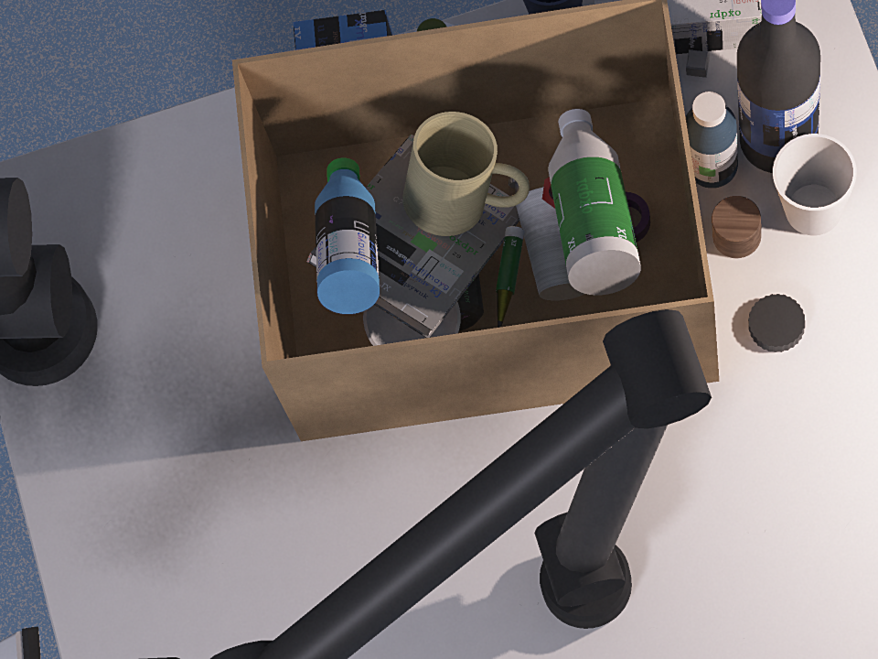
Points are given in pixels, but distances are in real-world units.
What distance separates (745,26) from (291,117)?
0.446 meters

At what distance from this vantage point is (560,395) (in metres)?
2.721

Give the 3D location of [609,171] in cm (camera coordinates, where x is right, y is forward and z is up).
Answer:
(15.3, 259.8, 14.1)

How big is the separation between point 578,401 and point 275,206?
682 millimetres

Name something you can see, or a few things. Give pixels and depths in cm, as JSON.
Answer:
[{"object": "cup", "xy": [814, 181], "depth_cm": 278.1}]

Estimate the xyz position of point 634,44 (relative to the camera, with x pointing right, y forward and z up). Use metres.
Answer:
(0.182, 2.713, 0.266)

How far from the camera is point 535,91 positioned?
2788mm

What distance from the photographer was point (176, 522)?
2.748 m

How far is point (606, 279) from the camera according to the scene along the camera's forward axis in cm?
257.3

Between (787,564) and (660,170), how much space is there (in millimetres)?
409

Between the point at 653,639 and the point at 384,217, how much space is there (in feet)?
1.508

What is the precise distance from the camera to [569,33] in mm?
2676

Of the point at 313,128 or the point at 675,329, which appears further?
the point at 313,128

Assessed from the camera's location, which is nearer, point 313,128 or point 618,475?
point 618,475

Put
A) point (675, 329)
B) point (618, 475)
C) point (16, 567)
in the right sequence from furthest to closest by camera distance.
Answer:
point (16, 567) → point (618, 475) → point (675, 329)

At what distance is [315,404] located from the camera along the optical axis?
8.739ft

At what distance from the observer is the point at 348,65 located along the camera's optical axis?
2.686 metres

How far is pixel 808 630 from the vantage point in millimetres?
2646
